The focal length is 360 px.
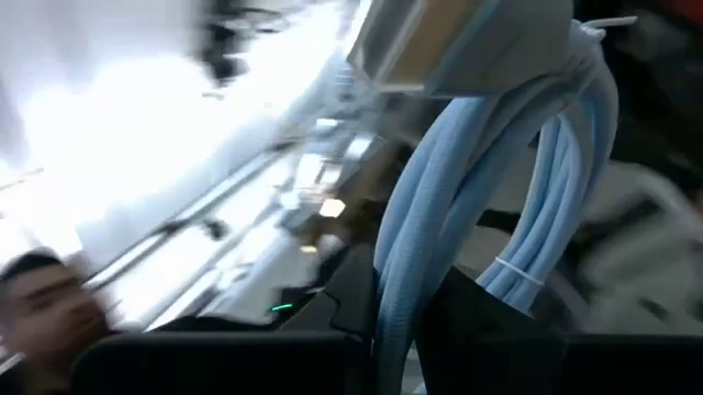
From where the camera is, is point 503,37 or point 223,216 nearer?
point 503,37

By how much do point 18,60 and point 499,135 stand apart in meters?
2.749

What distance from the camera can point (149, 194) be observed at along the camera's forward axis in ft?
10.474

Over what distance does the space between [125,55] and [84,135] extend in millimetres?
633

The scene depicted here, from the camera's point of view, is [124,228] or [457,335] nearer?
[457,335]

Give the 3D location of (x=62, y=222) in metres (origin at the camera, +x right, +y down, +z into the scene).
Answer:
(-2.199, 0.170, 2.648)

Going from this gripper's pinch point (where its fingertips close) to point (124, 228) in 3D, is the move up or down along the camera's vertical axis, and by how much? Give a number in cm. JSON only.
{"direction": "down", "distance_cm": 24.4}

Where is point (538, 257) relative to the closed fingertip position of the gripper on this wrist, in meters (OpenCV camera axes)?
(0.048, 0.000, 0.003)

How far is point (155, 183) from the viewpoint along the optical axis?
3.178 meters

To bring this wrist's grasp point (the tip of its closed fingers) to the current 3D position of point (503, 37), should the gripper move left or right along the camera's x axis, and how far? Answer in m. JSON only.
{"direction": "right", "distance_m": 0.018}

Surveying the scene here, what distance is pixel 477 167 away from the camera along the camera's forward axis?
0.260 ft

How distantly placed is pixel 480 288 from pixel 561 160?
58 mm

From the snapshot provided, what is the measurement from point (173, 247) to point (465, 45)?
3966 mm

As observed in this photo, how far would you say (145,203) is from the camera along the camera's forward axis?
3.212 m

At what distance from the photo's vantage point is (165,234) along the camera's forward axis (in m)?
3.569

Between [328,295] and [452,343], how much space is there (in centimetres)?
2.5

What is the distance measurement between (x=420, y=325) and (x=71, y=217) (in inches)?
134.01

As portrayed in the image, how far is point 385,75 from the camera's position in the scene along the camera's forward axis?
67mm

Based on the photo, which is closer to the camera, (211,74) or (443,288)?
(443,288)

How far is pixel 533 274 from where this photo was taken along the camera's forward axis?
11.2 cm

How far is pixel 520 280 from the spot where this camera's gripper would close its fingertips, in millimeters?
44

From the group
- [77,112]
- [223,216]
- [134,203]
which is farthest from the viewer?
[223,216]

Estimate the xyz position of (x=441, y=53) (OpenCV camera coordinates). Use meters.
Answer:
(0.016, -0.027, 0.065)

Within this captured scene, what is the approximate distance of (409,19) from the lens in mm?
63

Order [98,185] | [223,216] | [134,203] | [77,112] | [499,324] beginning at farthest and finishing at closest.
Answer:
[223,216] > [134,203] > [98,185] > [77,112] > [499,324]

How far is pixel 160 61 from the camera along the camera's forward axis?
257.4 centimetres

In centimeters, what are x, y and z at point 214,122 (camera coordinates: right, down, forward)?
(-128.7, -71.9, 328.4)
